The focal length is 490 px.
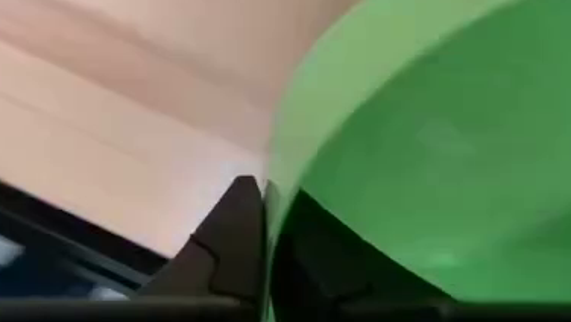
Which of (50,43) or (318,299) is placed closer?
(318,299)

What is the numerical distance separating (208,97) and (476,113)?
7.8 cm

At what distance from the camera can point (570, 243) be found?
0.155m

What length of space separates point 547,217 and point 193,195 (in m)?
0.114

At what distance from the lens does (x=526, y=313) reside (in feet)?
0.127

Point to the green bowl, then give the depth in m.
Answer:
(494, 134), 0.145 m

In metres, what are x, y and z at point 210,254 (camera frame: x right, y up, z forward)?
(-0.011, -0.013, 0.070)

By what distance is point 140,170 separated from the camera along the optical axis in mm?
181

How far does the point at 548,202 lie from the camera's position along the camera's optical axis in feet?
0.512

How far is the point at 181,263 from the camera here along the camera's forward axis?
0.220 feet

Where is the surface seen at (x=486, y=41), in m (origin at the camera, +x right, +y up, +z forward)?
(0.050, 0.030, 0.129)

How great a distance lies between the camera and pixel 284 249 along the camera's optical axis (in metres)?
0.081

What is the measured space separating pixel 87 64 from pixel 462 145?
0.120 m

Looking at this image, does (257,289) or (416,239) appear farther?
(416,239)

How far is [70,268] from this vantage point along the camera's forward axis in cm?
22.1

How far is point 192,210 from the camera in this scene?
0.189m

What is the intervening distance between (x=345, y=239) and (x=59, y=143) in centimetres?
14.1

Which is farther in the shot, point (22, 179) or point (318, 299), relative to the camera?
point (22, 179)
